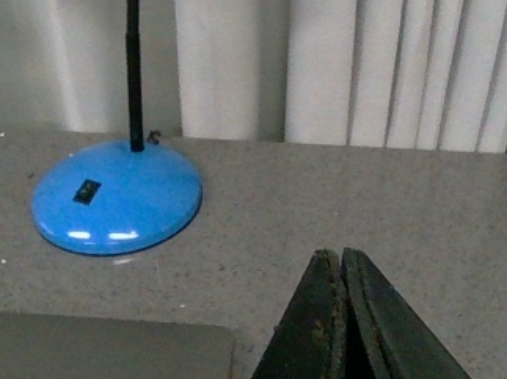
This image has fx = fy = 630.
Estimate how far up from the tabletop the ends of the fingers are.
approximately 26 centimetres
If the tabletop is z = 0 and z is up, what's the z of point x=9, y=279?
approximately 0 centimetres
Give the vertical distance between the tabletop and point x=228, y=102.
approximately 4 centimetres
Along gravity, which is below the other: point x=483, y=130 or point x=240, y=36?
point x=483, y=130
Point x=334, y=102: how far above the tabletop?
approximately 5 centimetres
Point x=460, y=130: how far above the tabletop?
approximately 2 centimetres
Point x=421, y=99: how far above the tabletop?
approximately 6 centimetres
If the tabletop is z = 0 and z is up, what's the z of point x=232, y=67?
approximately 8 centimetres
